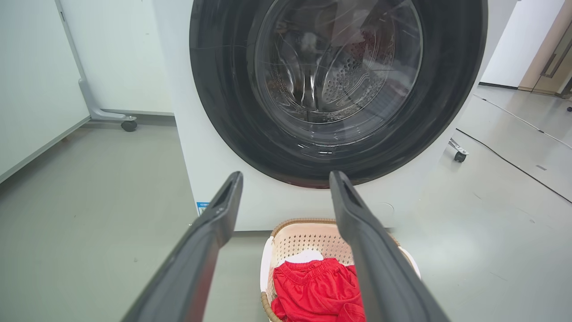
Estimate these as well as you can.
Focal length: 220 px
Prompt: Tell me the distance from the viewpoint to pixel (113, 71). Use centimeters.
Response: 103.8 cm

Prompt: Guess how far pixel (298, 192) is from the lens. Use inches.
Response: 21.1 in

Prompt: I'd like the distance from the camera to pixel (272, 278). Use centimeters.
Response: 48.0 cm

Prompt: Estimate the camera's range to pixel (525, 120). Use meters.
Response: 1.777 m

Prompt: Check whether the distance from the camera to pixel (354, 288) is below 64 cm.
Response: Yes

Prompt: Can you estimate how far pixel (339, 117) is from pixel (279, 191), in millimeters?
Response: 220 mm

